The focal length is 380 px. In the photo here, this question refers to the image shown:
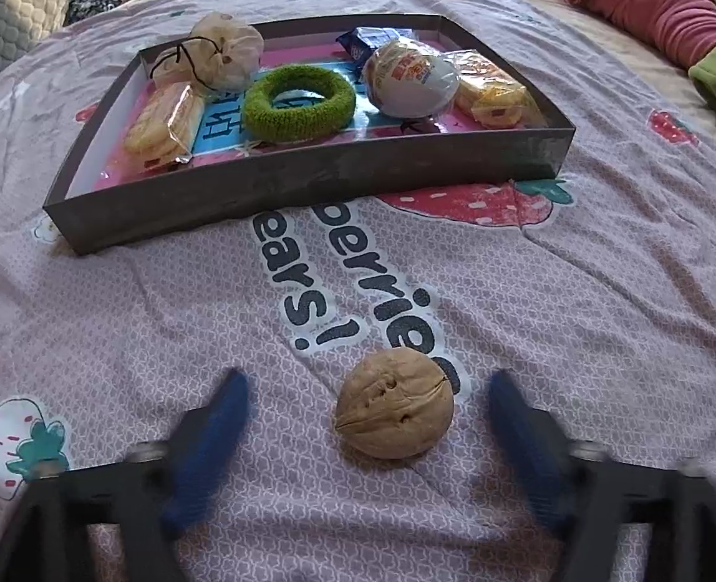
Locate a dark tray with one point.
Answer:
[316,184]

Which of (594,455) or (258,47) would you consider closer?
(594,455)

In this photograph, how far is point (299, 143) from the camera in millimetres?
206

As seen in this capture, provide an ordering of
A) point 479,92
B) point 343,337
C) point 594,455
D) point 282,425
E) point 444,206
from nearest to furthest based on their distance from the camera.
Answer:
point 594,455, point 282,425, point 343,337, point 444,206, point 479,92

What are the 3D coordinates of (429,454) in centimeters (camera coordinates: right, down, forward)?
(2.2, 5.1, 11.0)

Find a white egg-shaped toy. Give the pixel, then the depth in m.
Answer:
(411, 78), 0.191 m

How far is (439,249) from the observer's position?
0.548ft

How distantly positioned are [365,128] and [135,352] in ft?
0.59

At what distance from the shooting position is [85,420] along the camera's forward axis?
4.45 inches

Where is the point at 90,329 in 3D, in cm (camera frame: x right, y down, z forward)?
(-11.8, 1.8, 13.9)

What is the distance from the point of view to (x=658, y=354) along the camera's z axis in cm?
12.2

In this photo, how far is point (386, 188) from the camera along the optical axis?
7.45 inches

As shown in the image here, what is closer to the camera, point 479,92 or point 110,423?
point 110,423

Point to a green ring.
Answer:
[299,100]

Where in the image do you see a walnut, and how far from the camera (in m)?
(394,403), 0.101 m

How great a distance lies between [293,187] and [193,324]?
80 millimetres

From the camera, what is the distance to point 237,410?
0.341 ft

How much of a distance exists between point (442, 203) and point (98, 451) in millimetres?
187

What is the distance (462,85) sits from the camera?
220 mm

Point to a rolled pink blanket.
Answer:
[659, 0]

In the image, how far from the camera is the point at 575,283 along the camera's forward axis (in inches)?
5.81

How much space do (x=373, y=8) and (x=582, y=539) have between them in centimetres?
50.6
